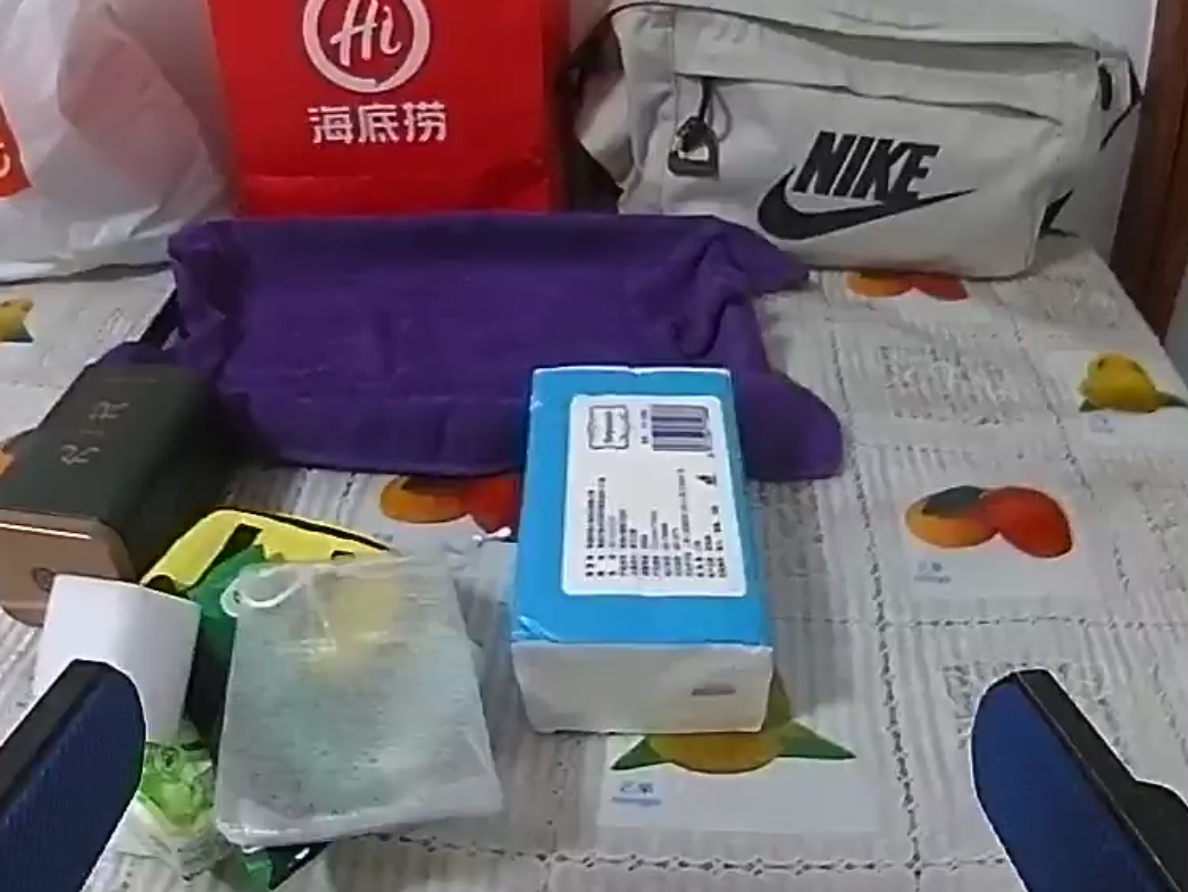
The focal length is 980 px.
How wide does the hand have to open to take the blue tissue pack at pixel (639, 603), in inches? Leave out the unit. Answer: 3.4
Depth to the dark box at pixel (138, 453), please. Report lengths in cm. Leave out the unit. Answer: 39.3
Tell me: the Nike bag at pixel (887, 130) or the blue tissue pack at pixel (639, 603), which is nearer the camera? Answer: blue tissue pack
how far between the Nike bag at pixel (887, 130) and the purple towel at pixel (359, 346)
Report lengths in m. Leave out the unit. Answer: 0.354
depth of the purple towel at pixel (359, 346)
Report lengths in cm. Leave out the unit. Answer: 56.2
